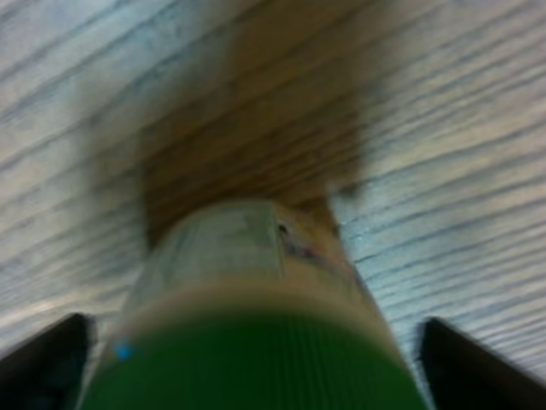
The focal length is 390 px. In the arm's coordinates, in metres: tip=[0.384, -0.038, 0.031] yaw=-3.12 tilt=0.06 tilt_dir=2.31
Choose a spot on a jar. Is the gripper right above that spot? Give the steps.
Jar: at (251, 302)
Where the gripper would land: (253, 250)
Gap right in the image ~ -0.001 m
Gap up in the image ~ 0.024 m (as if seen from straight overhead; perspective puts the point's pixel below the landing spot)
Image right, in the arm's axes = (cos(yaw), sin(yaw)) = (cos(-3.12), sin(-3.12)) = (-1.000, -0.022)
Image up, in the arm's axes = (-sin(yaw), cos(yaw)) = (0.022, -1.000)
Move = gap right * image right + gap up * image up = -0.001 * (-1.000, -0.022) + 0.024 * (0.022, -1.000) = (0.002, -0.024) m
Goal = tip + move = (0.384, -0.038) + (0.002, -0.024) = (0.386, -0.062) m
Distance to move = sqrt(0.002**2 + (-0.024)**2) = 0.024 m
Lined up (within 0.02 m)? 0.024 >= 0.02, so no
